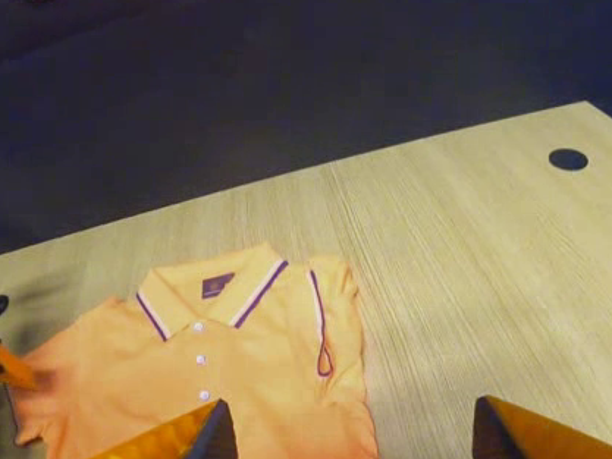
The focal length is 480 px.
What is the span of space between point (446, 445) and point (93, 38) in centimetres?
57.3

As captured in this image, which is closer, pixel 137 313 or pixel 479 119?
pixel 137 313

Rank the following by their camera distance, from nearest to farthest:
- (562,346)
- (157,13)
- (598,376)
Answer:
(598,376) < (562,346) < (157,13)

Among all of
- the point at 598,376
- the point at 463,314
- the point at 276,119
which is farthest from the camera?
the point at 276,119

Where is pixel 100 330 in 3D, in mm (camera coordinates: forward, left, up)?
(471, 226, -126)

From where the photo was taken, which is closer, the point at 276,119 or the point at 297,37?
the point at 297,37

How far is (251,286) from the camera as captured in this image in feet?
1.580

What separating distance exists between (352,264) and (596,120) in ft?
1.547

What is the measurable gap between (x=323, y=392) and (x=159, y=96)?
1.383 ft

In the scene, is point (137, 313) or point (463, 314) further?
point (137, 313)

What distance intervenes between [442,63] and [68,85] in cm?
47.3

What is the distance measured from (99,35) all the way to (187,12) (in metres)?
0.107

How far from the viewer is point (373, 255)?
0.496 meters

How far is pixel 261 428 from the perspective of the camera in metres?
0.351

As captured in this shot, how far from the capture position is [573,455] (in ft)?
0.315

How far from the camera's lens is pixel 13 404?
40.8 cm

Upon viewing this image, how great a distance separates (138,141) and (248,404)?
40.0cm

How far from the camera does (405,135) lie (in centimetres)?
64.1

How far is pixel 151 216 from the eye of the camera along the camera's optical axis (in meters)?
0.655

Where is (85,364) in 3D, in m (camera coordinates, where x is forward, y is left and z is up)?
(0.437, 0.232, -0.160)

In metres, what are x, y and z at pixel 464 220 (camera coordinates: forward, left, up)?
(0.506, -0.177, 0.010)

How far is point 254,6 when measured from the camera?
0.463 m

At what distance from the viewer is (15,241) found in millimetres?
662
